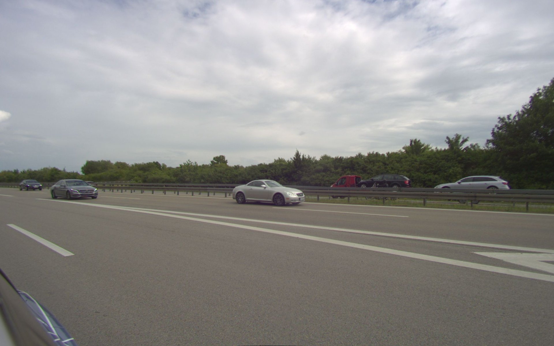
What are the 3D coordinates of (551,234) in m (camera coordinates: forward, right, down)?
(6.86, 6.65, 1.46)

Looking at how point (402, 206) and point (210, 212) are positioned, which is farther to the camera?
point (402, 206)

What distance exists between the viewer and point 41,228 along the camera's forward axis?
28.4 ft

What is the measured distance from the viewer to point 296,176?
41.1 m

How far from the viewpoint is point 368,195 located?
16040 mm

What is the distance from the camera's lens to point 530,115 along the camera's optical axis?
27.3m

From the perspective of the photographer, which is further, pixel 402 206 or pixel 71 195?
pixel 71 195

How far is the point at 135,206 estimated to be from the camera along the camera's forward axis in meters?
15.5

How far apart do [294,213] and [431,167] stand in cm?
2698

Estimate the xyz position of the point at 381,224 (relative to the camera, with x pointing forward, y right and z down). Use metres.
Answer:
(8.76, 3.32, 1.54)

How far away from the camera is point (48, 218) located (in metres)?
10.7

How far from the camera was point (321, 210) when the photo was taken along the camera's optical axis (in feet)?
41.8

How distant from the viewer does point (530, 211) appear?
11.9 metres

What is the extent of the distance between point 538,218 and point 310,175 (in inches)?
1213

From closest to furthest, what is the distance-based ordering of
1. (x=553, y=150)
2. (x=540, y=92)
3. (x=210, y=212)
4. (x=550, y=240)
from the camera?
(x=550, y=240)
(x=210, y=212)
(x=553, y=150)
(x=540, y=92)

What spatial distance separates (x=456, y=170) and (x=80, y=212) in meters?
33.0

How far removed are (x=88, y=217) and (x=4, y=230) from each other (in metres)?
2.81

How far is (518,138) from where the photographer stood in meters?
28.0

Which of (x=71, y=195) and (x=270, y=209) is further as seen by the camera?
(x=71, y=195)

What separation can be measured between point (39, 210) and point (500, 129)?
3850 cm

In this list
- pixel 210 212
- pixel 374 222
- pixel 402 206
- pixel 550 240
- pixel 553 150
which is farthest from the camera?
pixel 553 150

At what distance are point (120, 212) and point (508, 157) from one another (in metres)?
33.8

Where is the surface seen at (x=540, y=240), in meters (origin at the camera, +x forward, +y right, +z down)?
(6.31, 5.85, 1.45)
